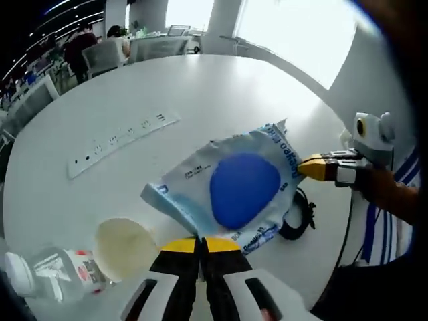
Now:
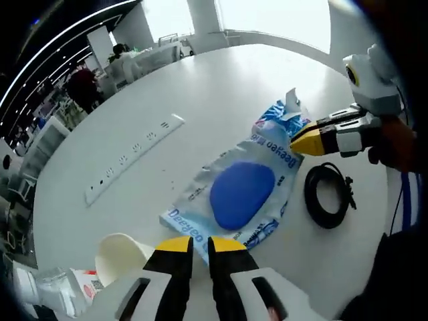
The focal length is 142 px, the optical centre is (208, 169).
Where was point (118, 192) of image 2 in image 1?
[104, 172]
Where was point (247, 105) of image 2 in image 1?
[239, 119]
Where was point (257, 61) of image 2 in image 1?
[257, 78]
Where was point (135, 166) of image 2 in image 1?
[126, 150]
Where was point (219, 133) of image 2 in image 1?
[210, 138]
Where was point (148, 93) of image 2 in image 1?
[148, 79]
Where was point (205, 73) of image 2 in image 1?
[207, 75]
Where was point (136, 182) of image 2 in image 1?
[125, 166]
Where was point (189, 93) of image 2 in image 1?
[189, 91]
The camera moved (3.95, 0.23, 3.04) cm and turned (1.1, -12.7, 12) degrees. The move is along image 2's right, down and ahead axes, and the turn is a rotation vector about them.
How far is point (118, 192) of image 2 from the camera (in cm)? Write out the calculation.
Match in image 1: (104, 172)
Lens distortion: too large to triangulate
Estimated depth ≈ 27.4 cm
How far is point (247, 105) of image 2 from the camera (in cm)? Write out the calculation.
Match in image 1: (239, 119)
Lens distortion: too large to triangulate
Estimated depth ≈ 32.7 cm
